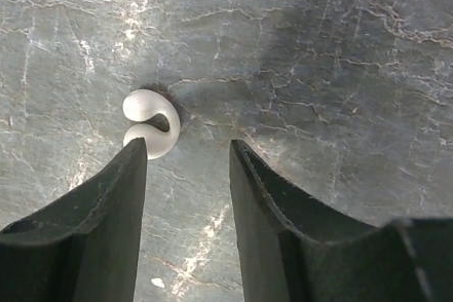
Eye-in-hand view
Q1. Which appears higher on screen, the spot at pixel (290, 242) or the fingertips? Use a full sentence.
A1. In the camera image, the fingertips appear higher than the spot at pixel (290, 242).

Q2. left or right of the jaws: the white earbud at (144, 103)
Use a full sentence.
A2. With respect to the fingers, the white earbud at (144, 103) is located on the left.

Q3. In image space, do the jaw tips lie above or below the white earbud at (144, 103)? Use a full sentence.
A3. The jaw tips appear below the white earbud at (144, 103) in the photo.

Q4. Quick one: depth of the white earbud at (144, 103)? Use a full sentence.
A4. In camera coordinates, the white earbud at (144, 103) has a depth of 0.158 m.

